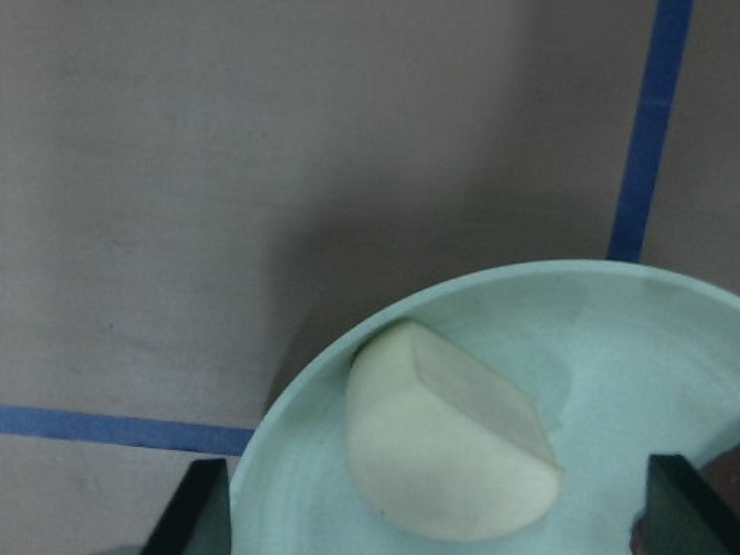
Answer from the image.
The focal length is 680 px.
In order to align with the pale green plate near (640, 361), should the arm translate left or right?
right
